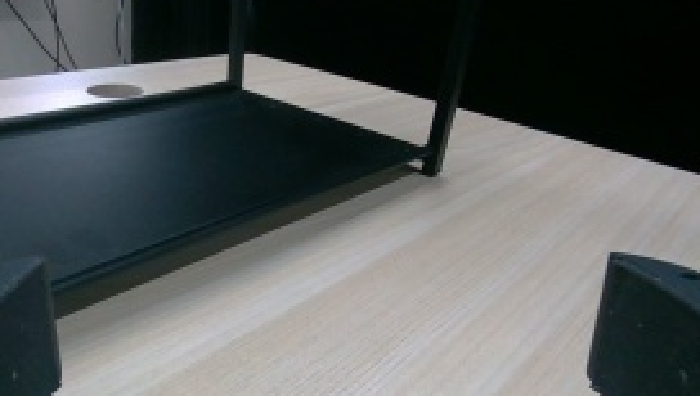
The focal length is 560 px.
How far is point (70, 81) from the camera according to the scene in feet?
1.682

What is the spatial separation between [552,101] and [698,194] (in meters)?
0.461

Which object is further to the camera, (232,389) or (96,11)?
(96,11)

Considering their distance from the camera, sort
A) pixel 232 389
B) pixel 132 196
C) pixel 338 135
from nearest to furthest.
1. pixel 232 389
2. pixel 132 196
3. pixel 338 135

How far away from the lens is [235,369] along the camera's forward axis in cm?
19.5

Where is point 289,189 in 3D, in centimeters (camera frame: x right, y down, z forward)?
(-3.5, -0.5, 31.7)

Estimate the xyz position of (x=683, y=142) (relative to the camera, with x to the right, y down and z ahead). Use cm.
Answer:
(40.9, -6.7, 75.4)

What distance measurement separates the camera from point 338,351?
0.697 feet

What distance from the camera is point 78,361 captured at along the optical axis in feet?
0.608

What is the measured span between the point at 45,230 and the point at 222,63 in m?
0.450

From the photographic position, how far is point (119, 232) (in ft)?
0.820

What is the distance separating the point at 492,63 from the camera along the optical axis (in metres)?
0.938

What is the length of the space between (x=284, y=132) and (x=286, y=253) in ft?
0.493

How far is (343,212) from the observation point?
325 millimetres

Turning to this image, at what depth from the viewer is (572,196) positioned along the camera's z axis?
0.396m

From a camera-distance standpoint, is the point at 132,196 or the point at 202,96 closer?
the point at 132,196

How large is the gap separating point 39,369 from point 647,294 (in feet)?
0.298

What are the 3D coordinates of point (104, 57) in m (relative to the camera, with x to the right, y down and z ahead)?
(-0.804, -0.461, 1.768)

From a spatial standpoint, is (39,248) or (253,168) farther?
(253,168)

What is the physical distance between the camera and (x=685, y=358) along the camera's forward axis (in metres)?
0.080

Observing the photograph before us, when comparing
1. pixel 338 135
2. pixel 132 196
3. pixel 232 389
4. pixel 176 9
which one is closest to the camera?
pixel 232 389

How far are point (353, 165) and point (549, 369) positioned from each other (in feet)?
0.579
